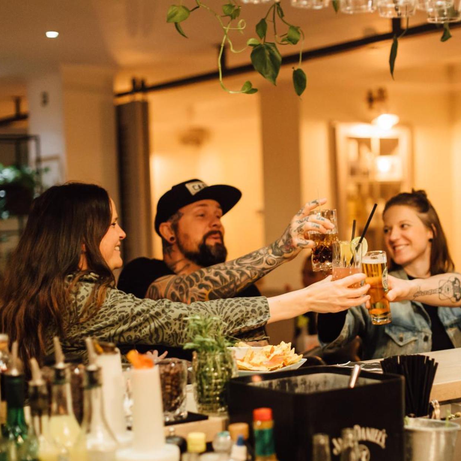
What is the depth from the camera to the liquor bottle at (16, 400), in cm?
156.2
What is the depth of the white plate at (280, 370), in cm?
229.1
